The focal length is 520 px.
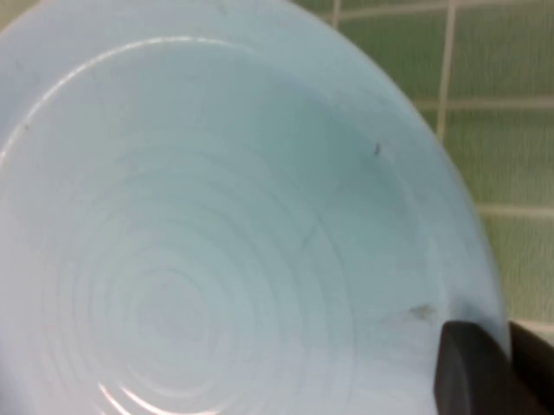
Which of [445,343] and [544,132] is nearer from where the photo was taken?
[445,343]

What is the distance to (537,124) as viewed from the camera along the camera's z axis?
199mm

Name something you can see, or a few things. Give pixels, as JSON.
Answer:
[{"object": "blue plate", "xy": [200, 243]}]

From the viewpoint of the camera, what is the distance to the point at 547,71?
0.198 metres

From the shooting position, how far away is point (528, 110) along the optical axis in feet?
0.659

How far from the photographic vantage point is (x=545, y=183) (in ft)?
0.646

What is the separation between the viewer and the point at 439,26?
21.7cm

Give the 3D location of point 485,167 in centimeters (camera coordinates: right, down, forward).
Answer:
(8.4, -1.8, 20.7)

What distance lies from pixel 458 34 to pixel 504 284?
0.102 m

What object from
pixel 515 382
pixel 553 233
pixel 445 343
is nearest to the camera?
pixel 515 382

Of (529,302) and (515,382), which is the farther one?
(529,302)

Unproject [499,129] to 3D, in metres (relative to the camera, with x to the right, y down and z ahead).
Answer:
(0.089, -0.033, 0.205)

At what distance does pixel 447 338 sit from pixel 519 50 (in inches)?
5.63

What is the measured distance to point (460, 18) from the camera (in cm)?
21.4

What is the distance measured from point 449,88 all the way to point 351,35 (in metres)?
0.050

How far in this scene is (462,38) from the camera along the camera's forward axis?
0.698 feet

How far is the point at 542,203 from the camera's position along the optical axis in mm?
197

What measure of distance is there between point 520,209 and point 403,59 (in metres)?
0.078
